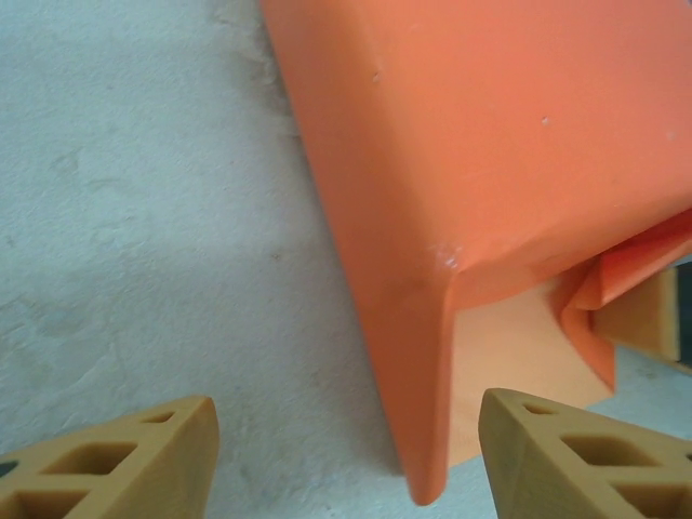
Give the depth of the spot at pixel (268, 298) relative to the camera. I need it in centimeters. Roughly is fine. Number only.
15
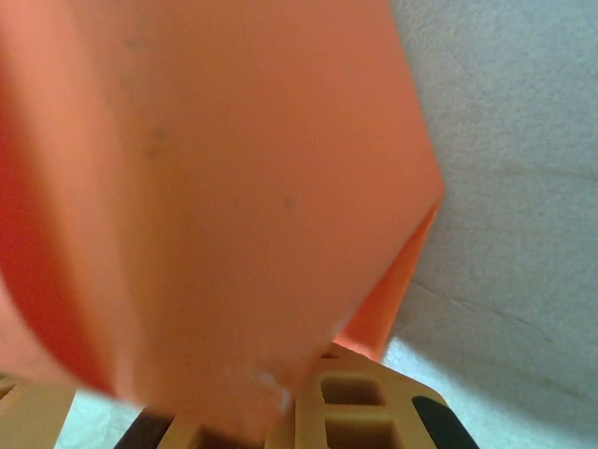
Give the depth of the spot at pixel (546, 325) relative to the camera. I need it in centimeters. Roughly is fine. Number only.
8
